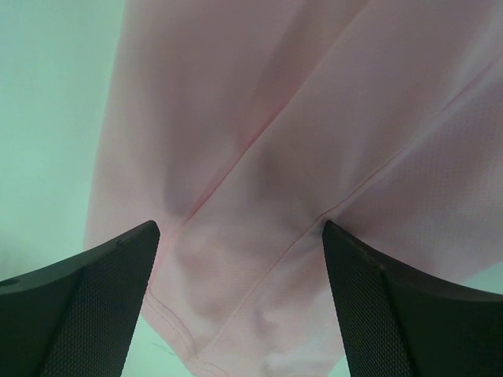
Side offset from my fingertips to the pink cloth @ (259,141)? right: 9 millimetres
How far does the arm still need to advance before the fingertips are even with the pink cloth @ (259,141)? 18 millimetres
